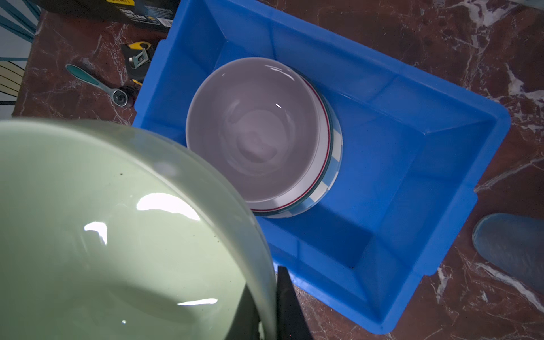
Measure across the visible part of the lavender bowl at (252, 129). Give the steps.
Actual size: about 21.2 cm
Edges: (208, 76), (326, 192)
Size in the image = sqrt((326 - 208)^2 + (192 - 76)^2) = 165 px
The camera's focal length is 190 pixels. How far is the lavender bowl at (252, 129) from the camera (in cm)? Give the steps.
Depth = focal length * actual size / size in the image = 190 * 21.2 / 165 = 24.4 cm
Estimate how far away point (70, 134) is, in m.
0.055
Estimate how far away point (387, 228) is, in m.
0.262
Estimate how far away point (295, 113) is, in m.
0.234
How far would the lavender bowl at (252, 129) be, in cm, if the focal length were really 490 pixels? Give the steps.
Depth = focal length * actual size / size in the image = 490 * 21.2 / 165 = 63.0 cm
